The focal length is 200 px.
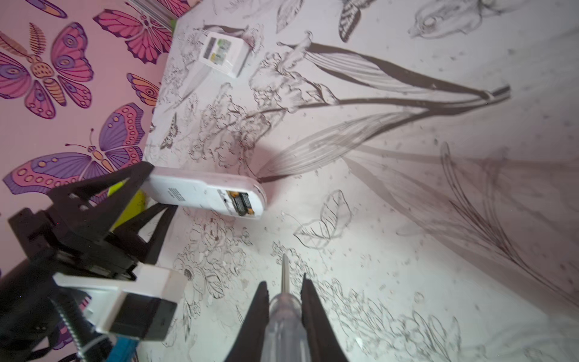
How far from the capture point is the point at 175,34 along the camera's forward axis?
54.6cm

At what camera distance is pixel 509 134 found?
0.430ft

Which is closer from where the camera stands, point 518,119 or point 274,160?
point 518,119

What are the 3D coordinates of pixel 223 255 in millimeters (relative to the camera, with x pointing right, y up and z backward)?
(-83, -100, -275)

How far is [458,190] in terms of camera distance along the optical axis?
141mm

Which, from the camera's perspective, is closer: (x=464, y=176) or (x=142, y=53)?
(x=464, y=176)

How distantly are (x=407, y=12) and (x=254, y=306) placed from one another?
0.807 feet

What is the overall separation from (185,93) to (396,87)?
16.59 inches

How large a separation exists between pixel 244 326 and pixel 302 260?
14.8cm

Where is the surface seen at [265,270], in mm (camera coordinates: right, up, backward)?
(-21, -99, -228)

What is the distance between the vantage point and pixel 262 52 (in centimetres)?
30.2

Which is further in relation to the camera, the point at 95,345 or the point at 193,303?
the point at 193,303

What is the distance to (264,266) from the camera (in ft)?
0.755

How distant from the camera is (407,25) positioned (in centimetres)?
18.2

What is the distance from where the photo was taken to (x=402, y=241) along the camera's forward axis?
156 millimetres

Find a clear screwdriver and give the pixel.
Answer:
(283,319)

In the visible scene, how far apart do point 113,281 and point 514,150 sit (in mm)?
293

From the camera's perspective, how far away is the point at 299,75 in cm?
25.0
